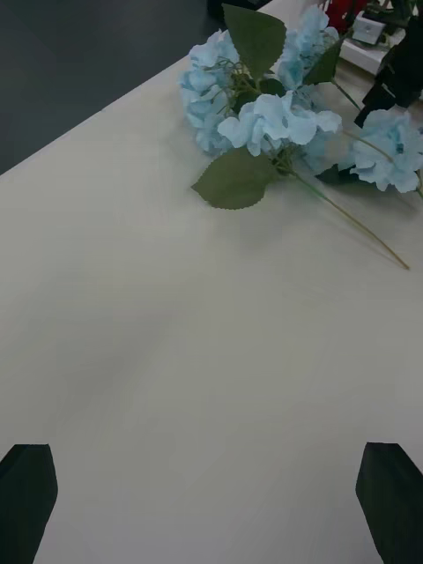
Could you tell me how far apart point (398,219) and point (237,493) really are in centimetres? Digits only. 39.6
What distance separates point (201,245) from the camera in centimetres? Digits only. 41.7
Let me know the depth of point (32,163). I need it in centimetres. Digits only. 45.1
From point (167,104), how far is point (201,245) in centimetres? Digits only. 26.6
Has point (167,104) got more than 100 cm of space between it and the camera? no
